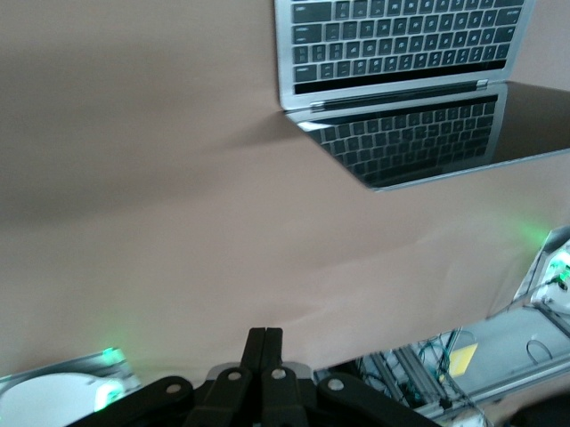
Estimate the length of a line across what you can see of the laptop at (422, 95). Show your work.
True size ~ 25.2 cm
Edge pixels: (280, 95), (507, 95)
Apparent size = 507 - 280 = 227 px
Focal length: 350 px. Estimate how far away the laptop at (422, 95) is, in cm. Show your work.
Depth = focal length * true size / apparent size = 350 * 25.2 / 227 = 38.9 cm
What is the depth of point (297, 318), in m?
0.611
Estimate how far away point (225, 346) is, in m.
0.597
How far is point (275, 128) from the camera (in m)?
0.392
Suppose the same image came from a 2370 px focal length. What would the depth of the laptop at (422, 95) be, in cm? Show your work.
Depth = focal length * true size / apparent size = 2370 * 25.2 / 227 = 263.1 cm
